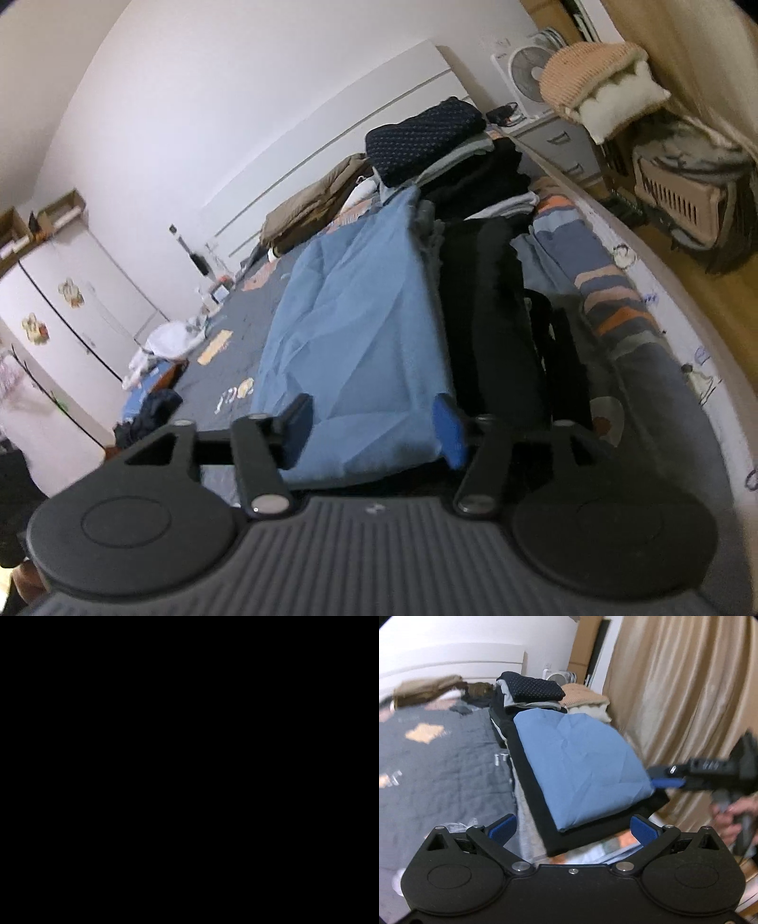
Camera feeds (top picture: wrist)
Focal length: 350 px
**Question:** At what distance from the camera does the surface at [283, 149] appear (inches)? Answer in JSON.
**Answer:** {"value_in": 66.8}

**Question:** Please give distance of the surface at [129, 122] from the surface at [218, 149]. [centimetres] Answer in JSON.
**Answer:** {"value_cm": 74.8}

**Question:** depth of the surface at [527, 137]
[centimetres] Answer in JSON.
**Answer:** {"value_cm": 114.5}

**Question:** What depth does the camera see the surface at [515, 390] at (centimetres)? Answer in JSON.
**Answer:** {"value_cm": 15.3}

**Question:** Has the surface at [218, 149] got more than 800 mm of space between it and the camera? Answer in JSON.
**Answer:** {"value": true}

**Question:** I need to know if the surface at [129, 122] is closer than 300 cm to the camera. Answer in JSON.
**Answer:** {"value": true}

